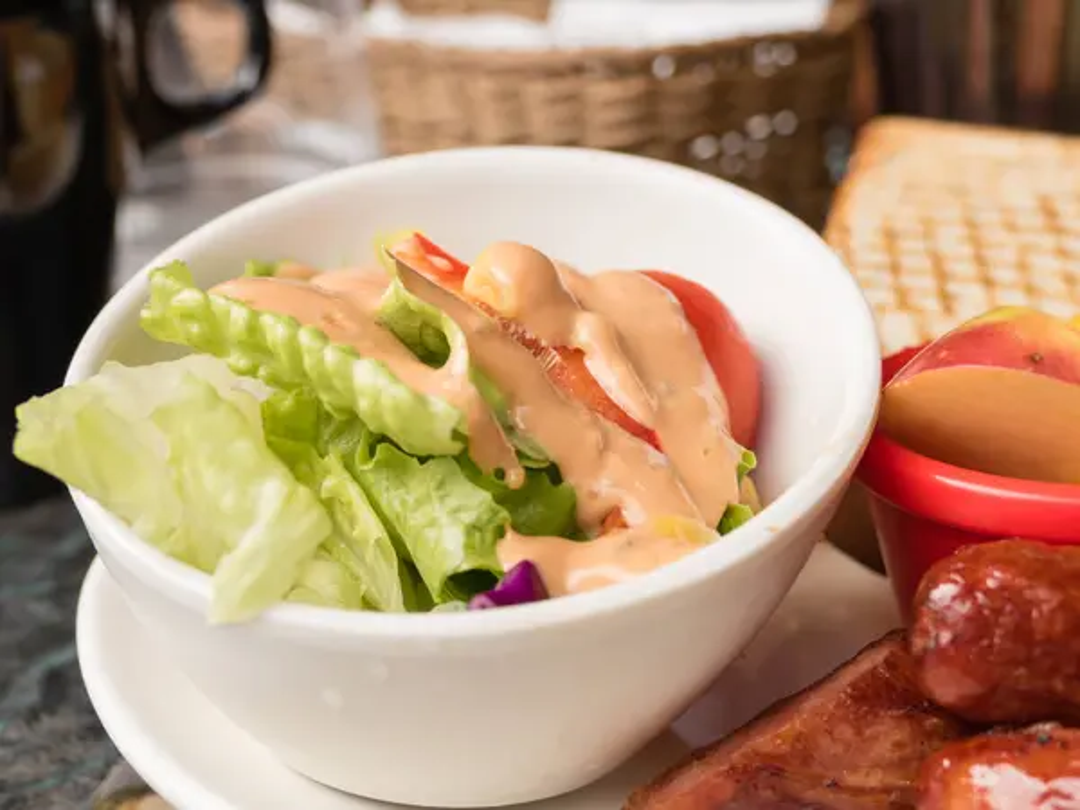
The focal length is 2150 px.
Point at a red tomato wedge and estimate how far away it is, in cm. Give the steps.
Position in the image: (546, 353)
Edge pixels: (402, 242), (657, 447)
Size in the image = sqrt((657 - 402)^2 + (447 - 242)^2) = 327 px
Physical size: about 5.1 cm
Depth = focal length * physical size / size in the image = 2150 * 5.1 / 327 = 33.5 cm
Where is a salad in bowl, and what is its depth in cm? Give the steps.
Position in the image: (414, 431)
Edge pixels: (15, 447), (755, 420)
Size in the image = sqrt((755 - 15)^2 + (447 - 420)^2) = 740 px
Physical size: about 11.0 cm
Depth = focal length * physical size / size in the image = 2150 * 11.0 / 740 = 32.0 cm
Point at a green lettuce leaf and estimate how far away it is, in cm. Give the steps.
Position in the image: (297, 360)
Edge pixels: (150, 292), (463, 443)
Size in the image = sqrt((463 - 150)^2 + (443 - 292)^2) = 348 px
Physical size: about 5.1 cm
Depth = focal length * physical size / size in the image = 2150 * 5.1 / 348 = 31.5 cm
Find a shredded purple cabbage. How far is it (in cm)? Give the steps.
Position in the image: (513, 589)
Edge pixels: (468, 607), (540, 578)
Size in the image = sqrt((540 - 468)^2 + (607 - 578)^2) = 78 px
Physical size: about 1.1 cm
Depth = focal length * physical size / size in the image = 2150 * 1.1 / 78 = 30.3 cm
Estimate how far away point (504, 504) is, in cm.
31.7
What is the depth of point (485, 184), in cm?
39.1
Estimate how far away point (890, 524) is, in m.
0.356
